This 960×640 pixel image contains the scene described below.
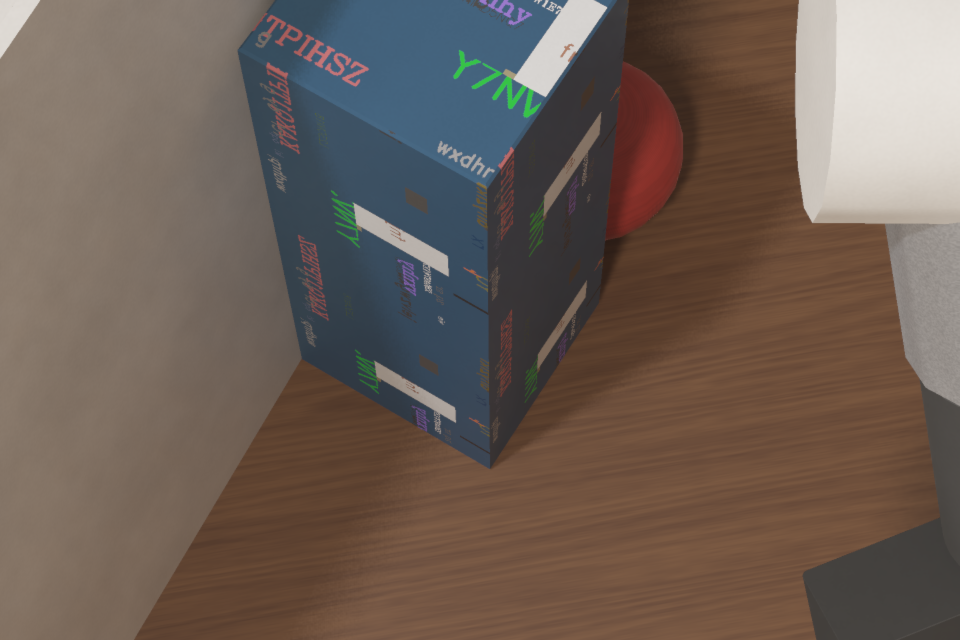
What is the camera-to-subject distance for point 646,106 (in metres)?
0.728

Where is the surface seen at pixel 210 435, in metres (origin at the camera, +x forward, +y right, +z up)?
(0.693, -0.080, -0.034)

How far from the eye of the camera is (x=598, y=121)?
619mm

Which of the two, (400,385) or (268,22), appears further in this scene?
(400,385)

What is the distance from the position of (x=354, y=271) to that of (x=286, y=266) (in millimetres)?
37

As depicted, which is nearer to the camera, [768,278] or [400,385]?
[400,385]

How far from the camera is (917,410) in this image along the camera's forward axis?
74.2 centimetres

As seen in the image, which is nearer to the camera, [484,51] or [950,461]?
[950,461]

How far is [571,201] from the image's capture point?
25.21 inches

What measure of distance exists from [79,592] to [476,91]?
189mm

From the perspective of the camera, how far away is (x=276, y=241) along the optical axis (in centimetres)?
66.7

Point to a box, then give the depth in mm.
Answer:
[439, 193], 568 mm

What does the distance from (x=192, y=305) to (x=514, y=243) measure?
0.089 metres

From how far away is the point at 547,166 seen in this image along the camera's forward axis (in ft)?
1.947

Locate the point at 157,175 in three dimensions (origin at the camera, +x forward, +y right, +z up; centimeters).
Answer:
(55.3, -7.7, 3.4)

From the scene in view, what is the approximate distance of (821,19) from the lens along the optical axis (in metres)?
0.422

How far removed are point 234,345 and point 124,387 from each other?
7.8cm

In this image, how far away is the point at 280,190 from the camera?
2.066 feet
